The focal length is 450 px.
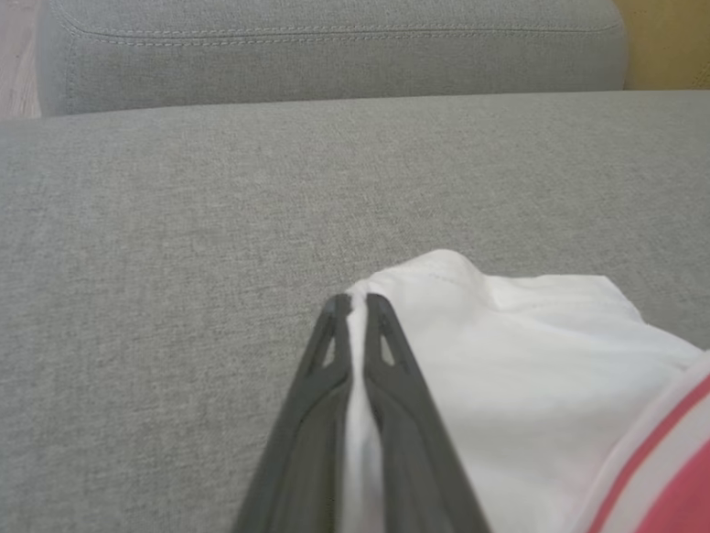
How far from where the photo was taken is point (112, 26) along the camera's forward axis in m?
0.313

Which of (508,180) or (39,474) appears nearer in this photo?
(39,474)

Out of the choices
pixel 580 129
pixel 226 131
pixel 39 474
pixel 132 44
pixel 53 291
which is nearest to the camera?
pixel 39 474

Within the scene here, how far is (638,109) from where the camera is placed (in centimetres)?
25.2

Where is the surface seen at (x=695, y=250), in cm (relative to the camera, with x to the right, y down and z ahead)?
(14.1, -0.7, 18.1)

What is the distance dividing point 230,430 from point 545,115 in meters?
0.215

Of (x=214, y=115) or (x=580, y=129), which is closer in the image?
(x=214, y=115)

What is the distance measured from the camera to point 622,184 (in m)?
0.204

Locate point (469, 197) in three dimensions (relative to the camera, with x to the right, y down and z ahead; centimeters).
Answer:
(4.8, -2.9, 18.5)

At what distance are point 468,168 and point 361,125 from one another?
0.055 m

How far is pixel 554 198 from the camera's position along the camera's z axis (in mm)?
191

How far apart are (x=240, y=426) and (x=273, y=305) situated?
0.039m

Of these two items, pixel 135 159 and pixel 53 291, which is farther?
pixel 135 159

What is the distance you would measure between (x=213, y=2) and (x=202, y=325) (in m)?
0.295

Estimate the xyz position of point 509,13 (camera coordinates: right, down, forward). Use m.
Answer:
(0.139, -0.228, 0.398)

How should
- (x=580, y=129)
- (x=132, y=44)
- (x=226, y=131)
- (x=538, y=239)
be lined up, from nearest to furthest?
(x=538, y=239), (x=226, y=131), (x=580, y=129), (x=132, y=44)

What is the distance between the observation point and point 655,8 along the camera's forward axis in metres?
0.458

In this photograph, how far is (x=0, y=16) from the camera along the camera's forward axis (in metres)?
0.885

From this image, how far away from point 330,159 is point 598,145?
5.33 inches

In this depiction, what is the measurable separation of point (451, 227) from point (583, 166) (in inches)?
3.29

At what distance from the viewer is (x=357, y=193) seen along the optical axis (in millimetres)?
181

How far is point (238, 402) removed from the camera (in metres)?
0.124

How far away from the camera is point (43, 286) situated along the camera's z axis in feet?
0.462
